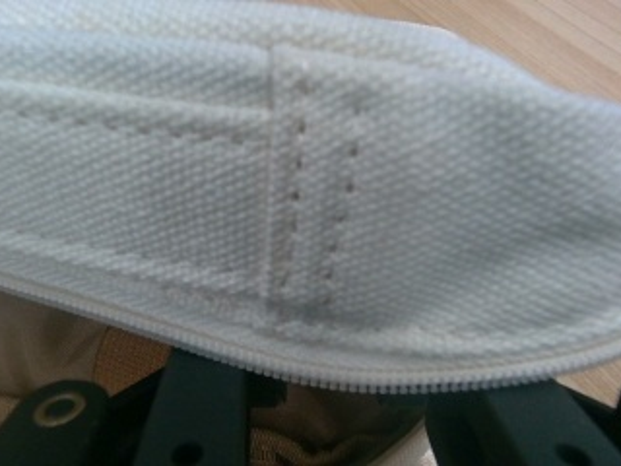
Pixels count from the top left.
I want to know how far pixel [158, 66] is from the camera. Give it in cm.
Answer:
~5.2 centimetres
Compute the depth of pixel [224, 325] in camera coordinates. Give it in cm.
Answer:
~6.3 centimetres
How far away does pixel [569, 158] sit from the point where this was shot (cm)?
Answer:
~5.4 centimetres
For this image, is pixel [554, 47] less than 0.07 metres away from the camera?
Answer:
no
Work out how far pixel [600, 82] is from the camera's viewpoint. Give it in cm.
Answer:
~15.9 centimetres
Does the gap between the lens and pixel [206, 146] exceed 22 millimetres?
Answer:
yes
